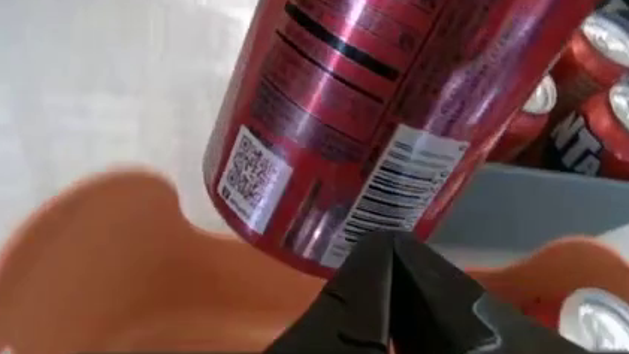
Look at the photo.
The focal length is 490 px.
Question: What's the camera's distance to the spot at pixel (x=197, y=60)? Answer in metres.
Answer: Approximately 0.386 metres.

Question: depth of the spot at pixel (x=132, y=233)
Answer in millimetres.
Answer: The camera is 200 millimetres from the spot at pixel (x=132, y=233).

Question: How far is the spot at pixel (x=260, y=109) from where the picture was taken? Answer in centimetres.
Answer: Its depth is about 12.1 centimetres.

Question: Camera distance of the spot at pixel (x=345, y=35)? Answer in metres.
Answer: About 0.106 metres from the camera.

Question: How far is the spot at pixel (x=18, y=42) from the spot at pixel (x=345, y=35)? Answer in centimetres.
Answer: Straight line: 32.5 centimetres.

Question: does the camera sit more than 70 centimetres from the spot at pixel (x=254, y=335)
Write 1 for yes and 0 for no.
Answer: 0

